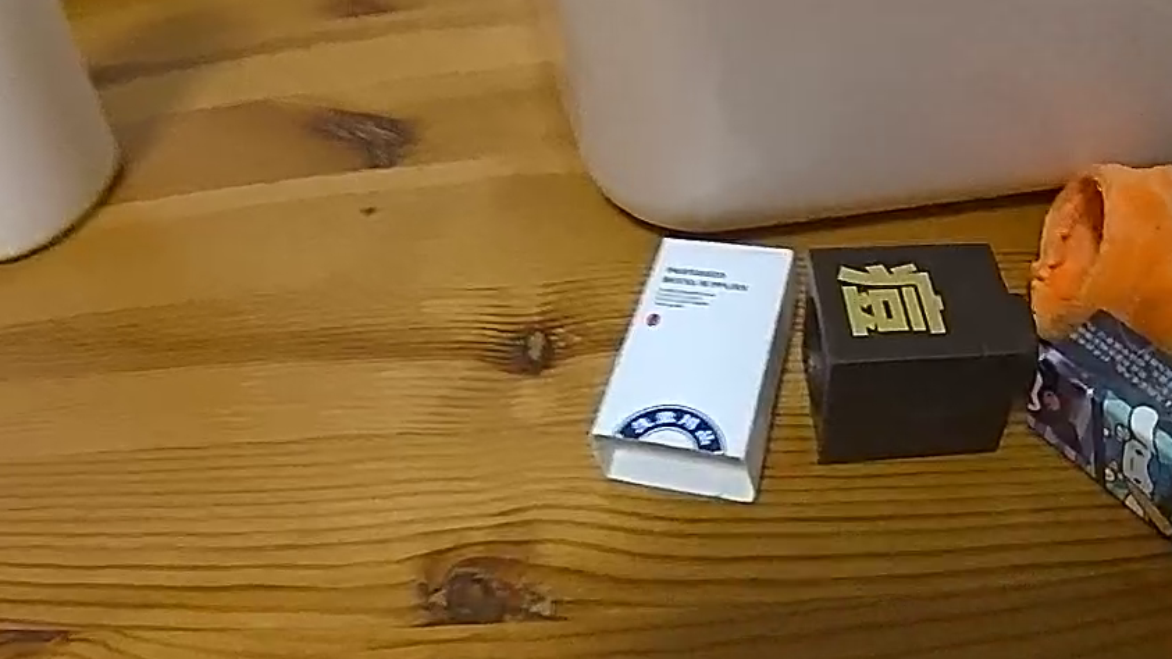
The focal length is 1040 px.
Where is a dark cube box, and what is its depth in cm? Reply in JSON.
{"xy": [915, 352], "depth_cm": 19.4}
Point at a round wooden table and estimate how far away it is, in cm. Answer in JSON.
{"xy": [164, 428], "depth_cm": 22.4}
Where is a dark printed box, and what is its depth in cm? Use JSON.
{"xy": [1158, 428], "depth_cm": 19.2}
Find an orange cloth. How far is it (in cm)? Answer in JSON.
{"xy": [1124, 248], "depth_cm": 21.5}
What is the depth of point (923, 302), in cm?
20.1
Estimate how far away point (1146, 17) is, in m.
0.213
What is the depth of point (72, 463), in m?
0.217
